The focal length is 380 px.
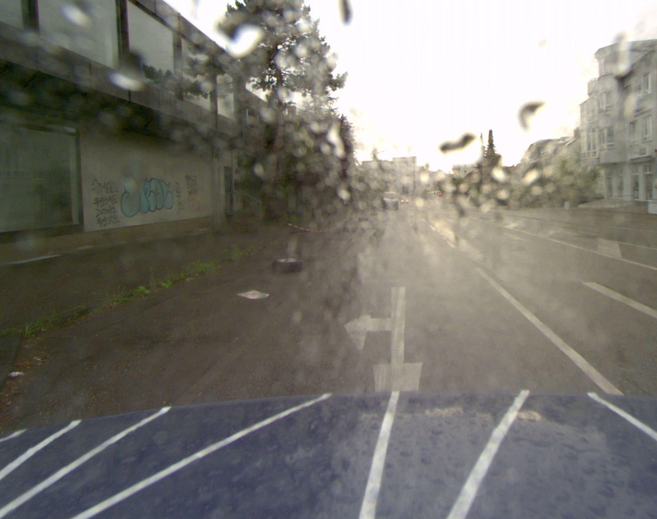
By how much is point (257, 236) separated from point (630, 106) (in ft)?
90.2

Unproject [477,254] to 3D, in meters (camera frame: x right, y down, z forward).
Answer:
(4.08, -0.11, 9.92)

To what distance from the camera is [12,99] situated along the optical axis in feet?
26.8

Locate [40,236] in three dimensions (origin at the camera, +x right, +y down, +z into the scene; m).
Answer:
(-6.42, -0.63, 10.16)

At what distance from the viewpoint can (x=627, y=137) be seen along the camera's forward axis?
24.1 m

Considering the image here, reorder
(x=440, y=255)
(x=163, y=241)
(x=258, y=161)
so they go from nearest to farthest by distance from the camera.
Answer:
1. (x=440, y=255)
2. (x=163, y=241)
3. (x=258, y=161)

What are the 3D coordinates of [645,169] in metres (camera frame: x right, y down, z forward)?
(21.37, -5.85, 21.89)

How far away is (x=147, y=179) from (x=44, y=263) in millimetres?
4597

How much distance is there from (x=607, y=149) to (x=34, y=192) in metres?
32.9

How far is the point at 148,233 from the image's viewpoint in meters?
14.0

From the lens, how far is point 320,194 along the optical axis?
2844 cm

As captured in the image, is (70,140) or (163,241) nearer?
(70,140)

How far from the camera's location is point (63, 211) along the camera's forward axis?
12.9 m

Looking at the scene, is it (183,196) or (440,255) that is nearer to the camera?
(440,255)

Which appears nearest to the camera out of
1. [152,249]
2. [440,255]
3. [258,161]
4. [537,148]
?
[440,255]

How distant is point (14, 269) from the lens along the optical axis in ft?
30.7

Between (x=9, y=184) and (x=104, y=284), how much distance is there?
5834 mm

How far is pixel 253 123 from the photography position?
2183 cm

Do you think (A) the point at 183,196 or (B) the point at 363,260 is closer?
(B) the point at 363,260

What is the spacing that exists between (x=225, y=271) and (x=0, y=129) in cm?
537

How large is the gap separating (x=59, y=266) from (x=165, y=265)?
2.11 m

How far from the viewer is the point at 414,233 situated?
16.3 meters

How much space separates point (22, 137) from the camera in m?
11.5
